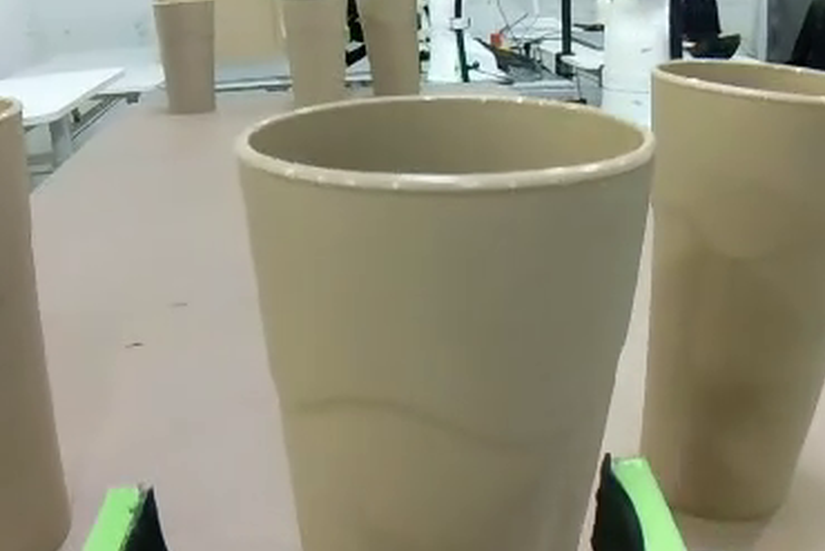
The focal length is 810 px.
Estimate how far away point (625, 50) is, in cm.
104.6
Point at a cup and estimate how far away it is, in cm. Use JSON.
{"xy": [444, 244], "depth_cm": 13.3}
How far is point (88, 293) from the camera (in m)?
0.512
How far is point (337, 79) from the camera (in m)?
1.045
